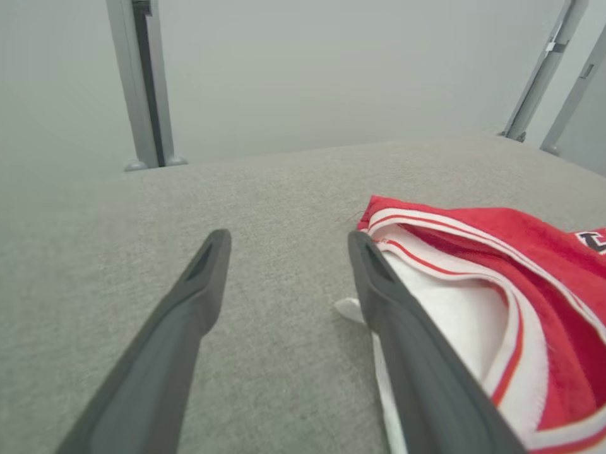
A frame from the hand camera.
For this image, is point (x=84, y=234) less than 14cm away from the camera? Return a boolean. false
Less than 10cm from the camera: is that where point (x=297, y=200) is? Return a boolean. false
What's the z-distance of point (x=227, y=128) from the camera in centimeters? 58.5
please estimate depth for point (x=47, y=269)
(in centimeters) 17.2
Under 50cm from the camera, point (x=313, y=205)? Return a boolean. true
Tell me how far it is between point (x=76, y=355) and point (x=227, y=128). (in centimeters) 51.6
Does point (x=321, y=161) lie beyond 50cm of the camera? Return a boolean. false
